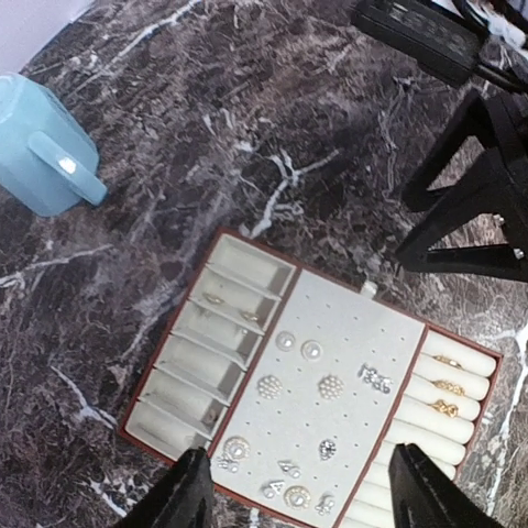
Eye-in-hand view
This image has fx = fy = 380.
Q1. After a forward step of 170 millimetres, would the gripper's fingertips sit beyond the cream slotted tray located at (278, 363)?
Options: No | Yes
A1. Yes

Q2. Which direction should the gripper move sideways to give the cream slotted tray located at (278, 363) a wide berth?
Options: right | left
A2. right

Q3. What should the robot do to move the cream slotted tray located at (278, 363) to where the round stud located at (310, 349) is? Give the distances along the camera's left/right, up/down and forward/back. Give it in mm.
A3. right by 19 millimetres, up by 9 millimetres, forward by 1 millimetre

